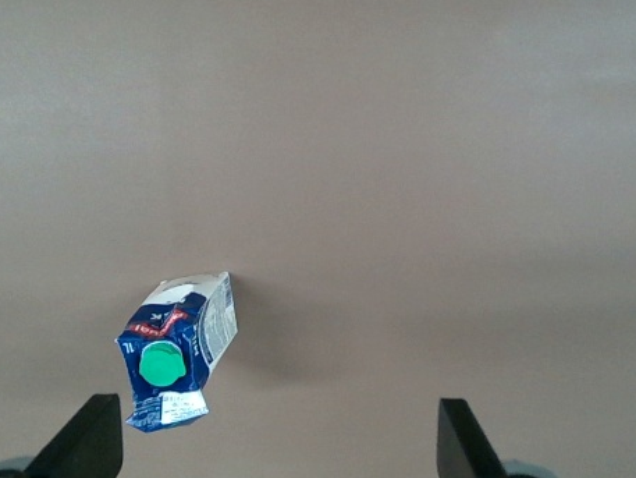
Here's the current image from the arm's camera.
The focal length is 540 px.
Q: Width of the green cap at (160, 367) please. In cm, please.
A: 3.5 cm.
